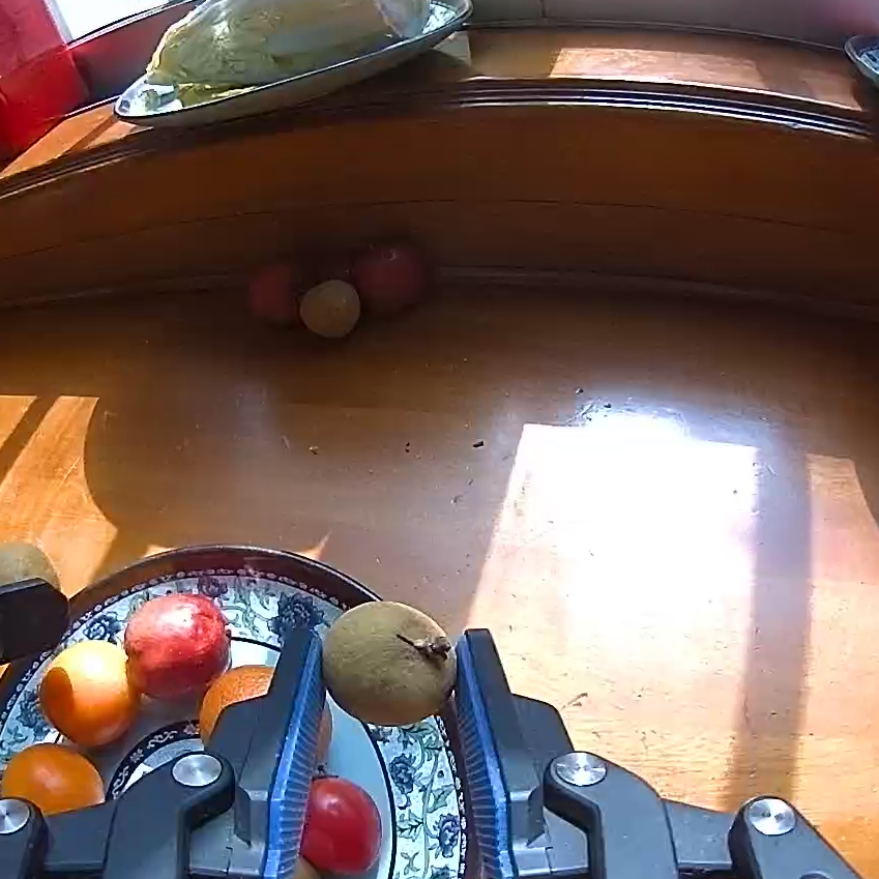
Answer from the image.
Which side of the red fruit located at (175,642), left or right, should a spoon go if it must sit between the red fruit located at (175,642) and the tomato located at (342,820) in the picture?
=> right
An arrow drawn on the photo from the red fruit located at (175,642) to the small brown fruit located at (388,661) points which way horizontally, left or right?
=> right
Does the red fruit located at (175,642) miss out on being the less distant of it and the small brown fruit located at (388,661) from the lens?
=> yes
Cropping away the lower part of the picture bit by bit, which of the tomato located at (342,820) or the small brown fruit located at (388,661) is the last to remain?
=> the small brown fruit
